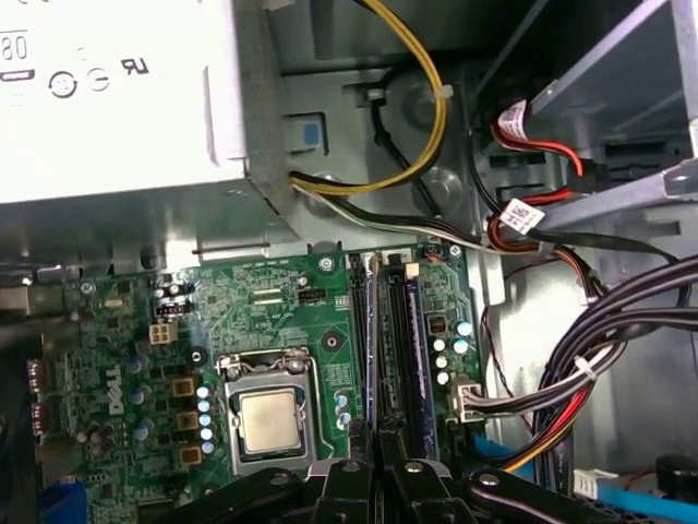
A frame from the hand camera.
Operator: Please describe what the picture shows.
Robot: The picture shows a green circuit board with a silver processor, memory modules and bundles of coloured cables, with a black gripper at the bottom edge and a large metal box at the upper left.
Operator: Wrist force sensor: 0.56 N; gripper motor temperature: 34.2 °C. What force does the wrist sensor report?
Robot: 0.56 N
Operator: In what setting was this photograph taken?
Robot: It was taken inside an open metal computer case.
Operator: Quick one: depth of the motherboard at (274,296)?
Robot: About 240 mm
